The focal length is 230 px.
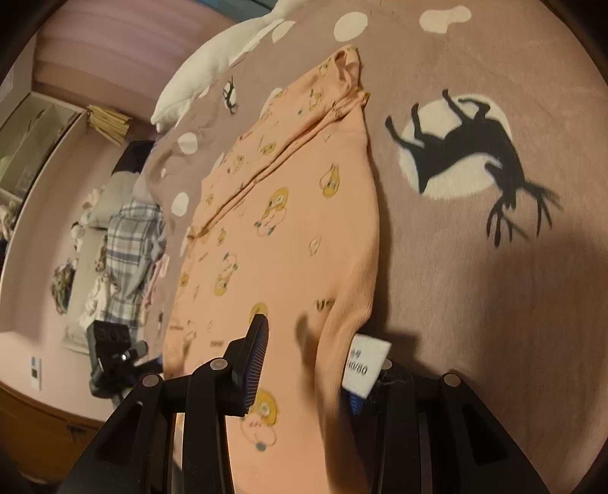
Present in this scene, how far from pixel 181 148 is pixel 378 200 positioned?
64.7cm

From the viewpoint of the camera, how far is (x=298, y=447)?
0.334ft

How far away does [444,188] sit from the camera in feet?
0.294

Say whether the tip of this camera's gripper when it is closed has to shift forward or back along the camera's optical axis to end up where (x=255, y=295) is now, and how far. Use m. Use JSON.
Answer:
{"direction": "forward", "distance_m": 0.049}

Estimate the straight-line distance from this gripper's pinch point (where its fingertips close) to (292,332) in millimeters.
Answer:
11

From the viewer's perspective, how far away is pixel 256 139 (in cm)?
30.4

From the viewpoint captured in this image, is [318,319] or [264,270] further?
[264,270]

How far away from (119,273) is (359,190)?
43.07 inches

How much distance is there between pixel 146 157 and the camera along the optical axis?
1135mm

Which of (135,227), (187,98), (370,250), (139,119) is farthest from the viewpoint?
(139,119)

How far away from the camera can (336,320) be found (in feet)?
0.337

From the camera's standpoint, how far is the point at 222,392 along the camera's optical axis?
6.8 centimetres

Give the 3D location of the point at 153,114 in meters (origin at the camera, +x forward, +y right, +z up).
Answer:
(0.560, -0.510, 0.500)

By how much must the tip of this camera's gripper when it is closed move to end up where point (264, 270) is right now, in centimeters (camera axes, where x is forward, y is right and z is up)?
(5.1, -3.1, 3.0)

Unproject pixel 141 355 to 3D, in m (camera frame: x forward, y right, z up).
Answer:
(0.215, -0.193, -0.111)

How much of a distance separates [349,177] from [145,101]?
175.6 cm

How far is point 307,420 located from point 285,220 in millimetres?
140

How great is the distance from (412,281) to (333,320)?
39 mm

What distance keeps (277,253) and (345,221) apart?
6.4 centimetres

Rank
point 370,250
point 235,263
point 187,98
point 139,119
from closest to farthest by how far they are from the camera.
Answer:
point 370,250
point 235,263
point 187,98
point 139,119

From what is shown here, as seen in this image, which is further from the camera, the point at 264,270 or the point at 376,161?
the point at 264,270

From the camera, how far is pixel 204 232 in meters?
0.348

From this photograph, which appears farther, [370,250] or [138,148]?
[138,148]

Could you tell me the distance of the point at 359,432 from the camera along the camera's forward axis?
8.2cm

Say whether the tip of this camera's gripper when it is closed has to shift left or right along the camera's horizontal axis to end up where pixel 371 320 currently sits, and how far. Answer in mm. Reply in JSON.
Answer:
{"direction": "right", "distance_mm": 29}

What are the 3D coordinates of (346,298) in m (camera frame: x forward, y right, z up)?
(0.104, 0.020, -0.016)

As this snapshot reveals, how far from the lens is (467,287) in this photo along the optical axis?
72 millimetres
